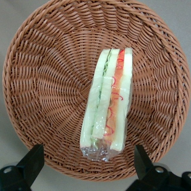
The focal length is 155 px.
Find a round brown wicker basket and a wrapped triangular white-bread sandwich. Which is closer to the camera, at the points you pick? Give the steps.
Round brown wicker basket: pixel (44, 100), depth ≈ 29.5 cm
Wrapped triangular white-bread sandwich: pixel (108, 104), depth ≈ 17.9 cm
Compare the depths: 17.9 < 29.5
Answer: wrapped triangular white-bread sandwich
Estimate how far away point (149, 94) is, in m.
0.255
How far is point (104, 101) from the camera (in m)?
0.181
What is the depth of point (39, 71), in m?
0.288
